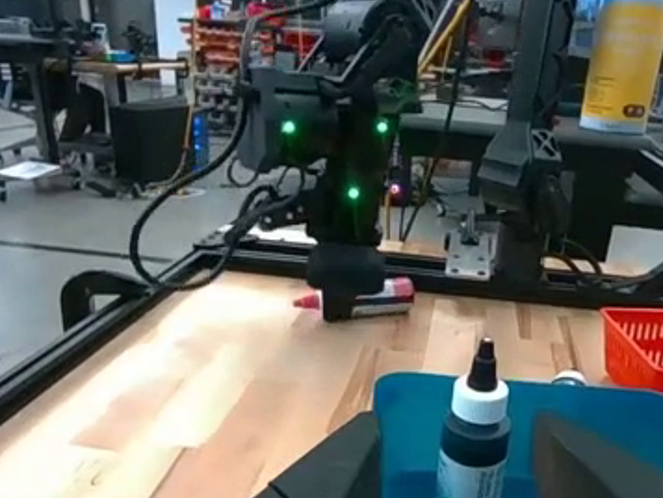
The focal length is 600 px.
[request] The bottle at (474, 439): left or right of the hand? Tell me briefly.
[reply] Compared with the jaws, the bottle at (474, 439) is off to the right.
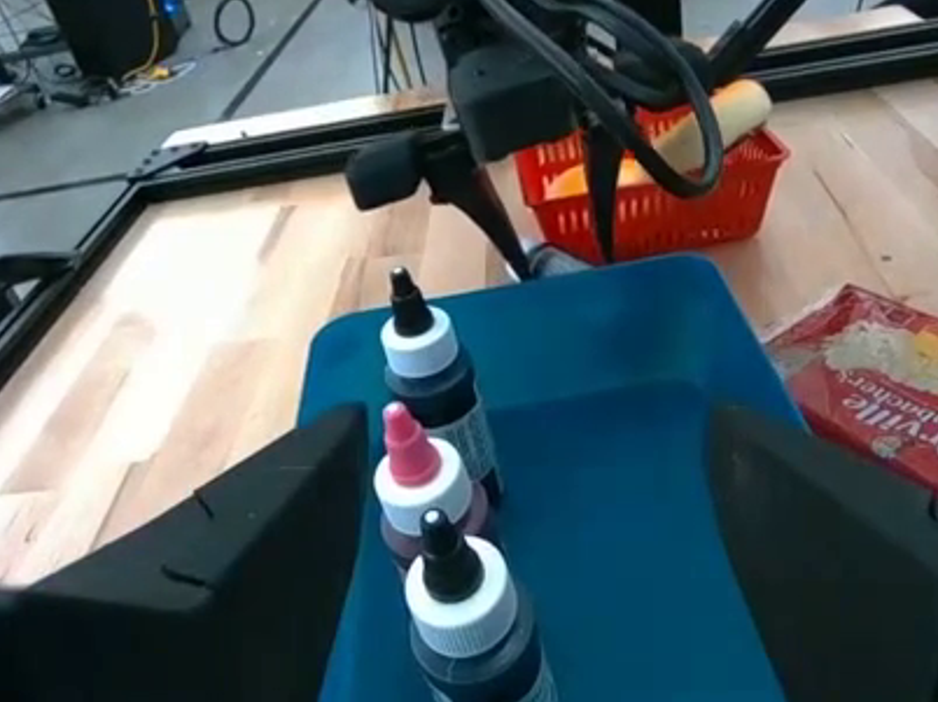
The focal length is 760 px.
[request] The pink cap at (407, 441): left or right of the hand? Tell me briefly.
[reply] Compared with the jaws, the pink cap at (407, 441) is off to the left.
